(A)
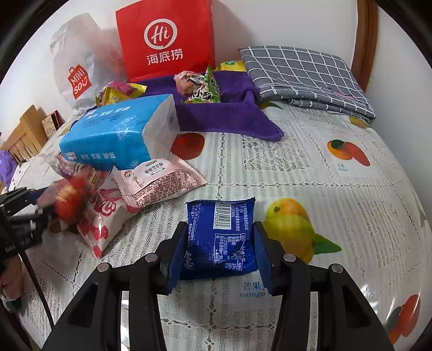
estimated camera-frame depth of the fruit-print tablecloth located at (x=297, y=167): 16 centimeters
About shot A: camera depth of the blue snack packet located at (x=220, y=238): 10 centimeters
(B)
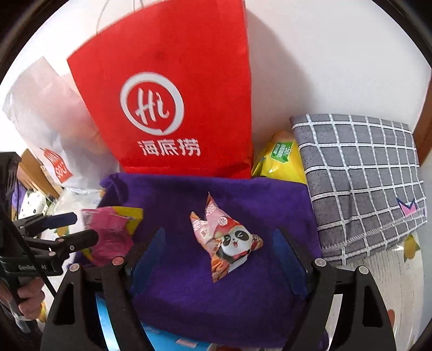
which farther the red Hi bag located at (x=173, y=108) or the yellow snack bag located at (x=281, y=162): the yellow snack bag
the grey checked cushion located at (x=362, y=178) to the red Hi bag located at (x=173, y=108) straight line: 28 centimeters
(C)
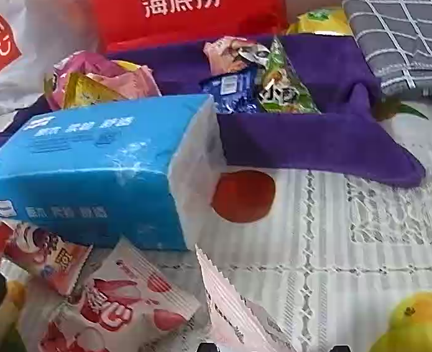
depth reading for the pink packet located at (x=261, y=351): 9 centimeters
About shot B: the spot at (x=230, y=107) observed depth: 16 centimeters
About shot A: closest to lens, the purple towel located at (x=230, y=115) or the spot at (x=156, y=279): the spot at (x=156, y=279)
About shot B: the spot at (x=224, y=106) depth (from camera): 16 centimeters
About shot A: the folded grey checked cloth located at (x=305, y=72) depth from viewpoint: 30 centimeters
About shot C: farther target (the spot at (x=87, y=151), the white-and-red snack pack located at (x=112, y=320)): the spot at (x=87, y=151)
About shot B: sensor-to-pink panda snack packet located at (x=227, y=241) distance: 17 centimeters
